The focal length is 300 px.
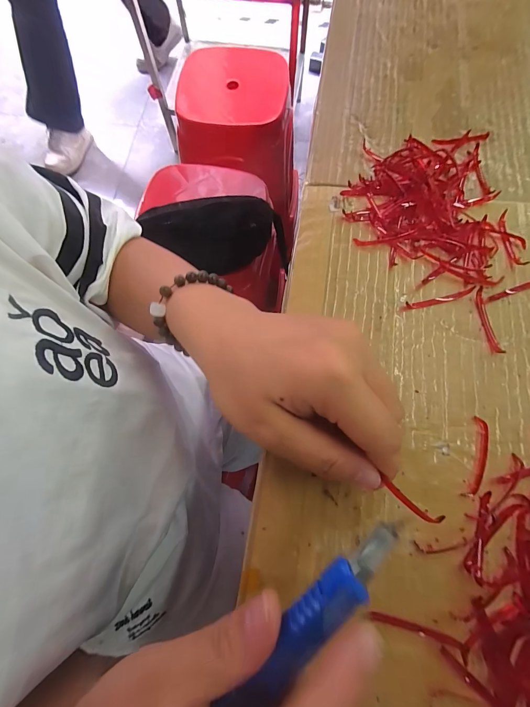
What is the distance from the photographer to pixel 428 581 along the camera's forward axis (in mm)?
157

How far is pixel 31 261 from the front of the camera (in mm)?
178

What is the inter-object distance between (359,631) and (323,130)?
0.317 m

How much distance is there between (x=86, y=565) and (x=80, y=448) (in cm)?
7.4

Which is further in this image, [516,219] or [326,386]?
[516,219]

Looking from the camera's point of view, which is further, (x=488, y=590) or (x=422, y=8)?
(x=422, y=8)

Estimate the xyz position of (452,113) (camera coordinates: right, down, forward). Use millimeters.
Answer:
(155, -198, 249)

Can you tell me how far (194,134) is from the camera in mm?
761

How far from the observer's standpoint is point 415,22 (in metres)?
0.283

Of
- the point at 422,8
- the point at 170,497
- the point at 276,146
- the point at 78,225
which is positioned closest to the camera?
the point at 78,225

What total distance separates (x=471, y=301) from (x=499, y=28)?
0.942 feet

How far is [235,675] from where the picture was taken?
4.25 inches

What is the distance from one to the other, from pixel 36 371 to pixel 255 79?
2.916 ft

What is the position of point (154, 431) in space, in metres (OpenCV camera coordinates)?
(-0.089, 0.062, 0.242)

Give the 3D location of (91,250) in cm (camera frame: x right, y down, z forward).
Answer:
(-13.6, -8.1, 23.6)

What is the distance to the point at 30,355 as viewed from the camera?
159 mm

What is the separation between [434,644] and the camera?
14.9 cm

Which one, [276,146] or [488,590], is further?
[276,146]

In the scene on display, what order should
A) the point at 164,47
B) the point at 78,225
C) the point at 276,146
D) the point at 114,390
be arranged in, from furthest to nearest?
the point at 164,47, the point at 276,146, the point at 78,225, the point at 114,390

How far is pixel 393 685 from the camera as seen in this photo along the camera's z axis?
0.146 meters

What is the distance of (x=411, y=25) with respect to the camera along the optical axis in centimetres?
28.1

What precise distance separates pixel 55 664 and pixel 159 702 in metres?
0.116

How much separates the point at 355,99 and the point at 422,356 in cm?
22.8
